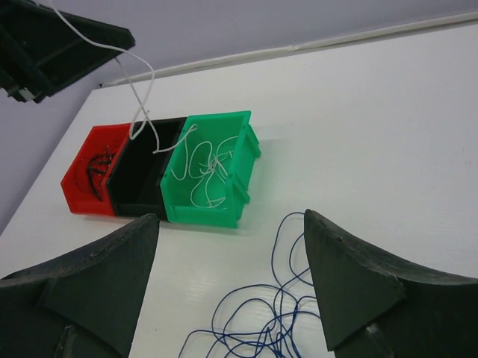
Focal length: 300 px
> need width of the green plastic bin
In inches, please. A rough figure will do. Answer in a sentence.
The green plastic bin has a width of 5 inches.
> Estimate how far from the lens the green plastic bin is. In inches, please. A rough figure will do. Answer in a sentence.
The estimated depth of the green plastic bin from the camera is 19 inches.
